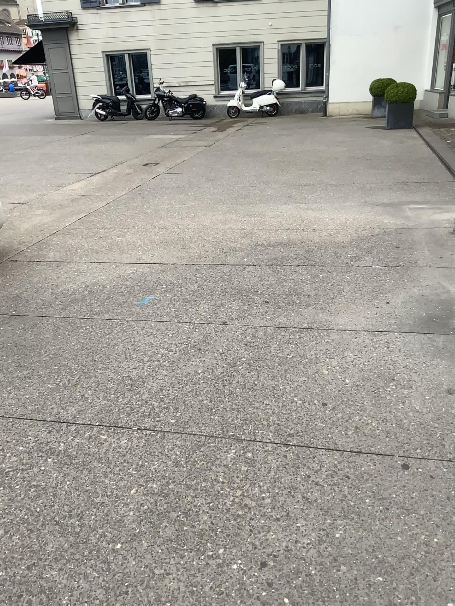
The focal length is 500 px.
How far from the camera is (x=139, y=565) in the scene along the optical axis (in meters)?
1.74

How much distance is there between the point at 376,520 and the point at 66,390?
1726 millimetres

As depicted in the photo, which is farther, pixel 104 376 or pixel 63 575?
pixel 104 376

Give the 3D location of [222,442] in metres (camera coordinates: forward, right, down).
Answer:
(2.29, -0.02, 0.67)

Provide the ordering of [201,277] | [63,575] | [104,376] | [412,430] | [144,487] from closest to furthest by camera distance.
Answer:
[63,575]
[144,487]
[412,430]
[104,376]
[201,277]

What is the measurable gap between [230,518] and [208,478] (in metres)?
0.23

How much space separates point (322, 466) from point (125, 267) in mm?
2902

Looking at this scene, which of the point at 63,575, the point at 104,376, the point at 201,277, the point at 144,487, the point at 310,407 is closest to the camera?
the point at 63,575

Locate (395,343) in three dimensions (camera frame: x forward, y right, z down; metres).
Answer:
(2.98, 1.00, 0.28)

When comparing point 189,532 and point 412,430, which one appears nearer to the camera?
point 189,532

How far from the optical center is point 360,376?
269 cm

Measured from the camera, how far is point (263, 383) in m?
2.70

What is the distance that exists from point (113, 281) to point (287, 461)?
254 centimetres

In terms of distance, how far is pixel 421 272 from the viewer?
394cm

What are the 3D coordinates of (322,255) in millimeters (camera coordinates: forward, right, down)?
(4434, 843, -358)

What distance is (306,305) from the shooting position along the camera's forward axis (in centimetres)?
355

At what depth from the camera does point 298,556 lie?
1.74m

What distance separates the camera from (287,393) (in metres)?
2.61

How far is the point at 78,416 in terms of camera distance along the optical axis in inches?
99.9

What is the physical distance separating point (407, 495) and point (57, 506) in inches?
54.2

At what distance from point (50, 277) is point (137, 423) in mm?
2417

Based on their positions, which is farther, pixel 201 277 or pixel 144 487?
pixel 201 277

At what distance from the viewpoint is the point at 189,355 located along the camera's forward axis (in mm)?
3027
